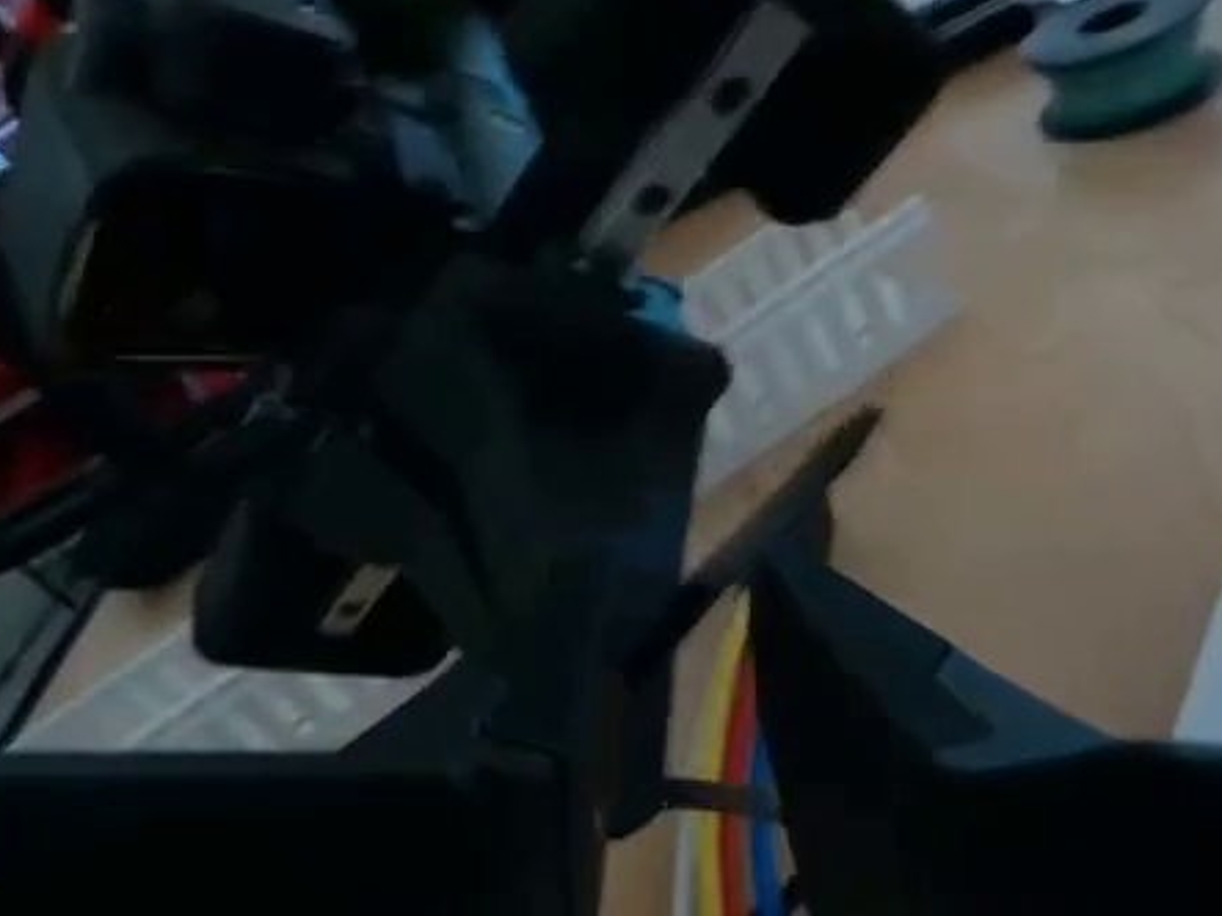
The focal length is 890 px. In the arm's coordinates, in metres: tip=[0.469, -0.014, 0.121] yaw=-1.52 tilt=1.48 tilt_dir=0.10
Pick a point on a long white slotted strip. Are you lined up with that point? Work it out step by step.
Long white slotted strip: pixel (820, 296)
Spot straight below the gripper: below the image
Error right in the image ≈ 0.044 m
Error up in the image ≈ 0.189 m
Image right, in the arm's axes = (cos(yaw), sin(yaw)) = (cos(-1.52), sin(-1.52)) = (0.051, -0.999)
Image up, in the arm's axes = (-sin(yaw), cos(yaw)) = (0.999, 0.051)
Move = error right · image right + error up · image up = 0.044 · (0.051, -0.999) + 0.189 · (0.999, 0.051) = (0.191, -0.034) m
Goal = tip + move = (0.469, -0.014) + (0.191, -0.034) = (0.660, -0.048) m
Distance to move = √(0.191² + (-0.034)²) = 0.194 m
Lined up (within 0.02 m)? 0.194 ≥ 0.02, so no
